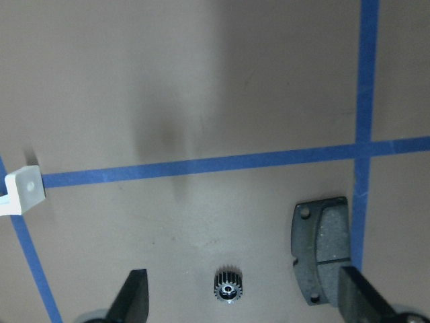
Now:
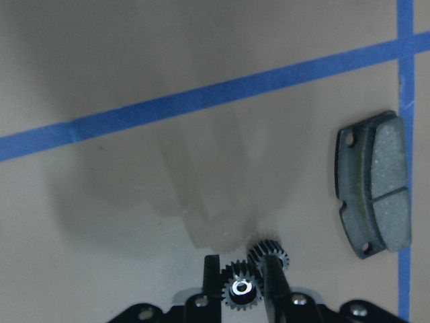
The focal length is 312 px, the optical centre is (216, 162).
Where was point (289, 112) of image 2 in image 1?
[257, 185]
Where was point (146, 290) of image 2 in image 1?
hidden
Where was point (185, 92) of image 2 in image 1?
[180, 161]
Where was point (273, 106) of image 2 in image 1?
[244, 179]
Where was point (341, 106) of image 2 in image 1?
[300, 187]
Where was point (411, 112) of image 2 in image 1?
[365, 200]
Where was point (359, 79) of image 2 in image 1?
[317, 170]
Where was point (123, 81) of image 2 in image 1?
[140, 149]
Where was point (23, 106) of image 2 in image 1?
[78, 157]
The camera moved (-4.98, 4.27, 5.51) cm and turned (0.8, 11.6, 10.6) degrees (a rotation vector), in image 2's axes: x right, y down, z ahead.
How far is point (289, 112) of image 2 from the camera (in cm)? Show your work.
Match in image 1: (257, 185)
Lens distortion: small
Without the rotation = (257, 185) rotated by (-0.8, -11.6, -10.6) degrees = (198, 187)
Parallax in x = 198 − 289 = -91 px
Pixels from centre = 198 − 216 = -18 px
Depth = (focal length × move right − pixels from centre × move ahead) / parallax = (312 × (-4.98) − (-18) × 5.51) / (-91) = (-1553.76 − (-99.18)) / (-91) = -1454.58 / (-91) = 16.0 cm
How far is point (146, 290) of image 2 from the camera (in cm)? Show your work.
Match in image 1: hidden, so can't triangulate
Estimated depth ≈ 17.0 cm
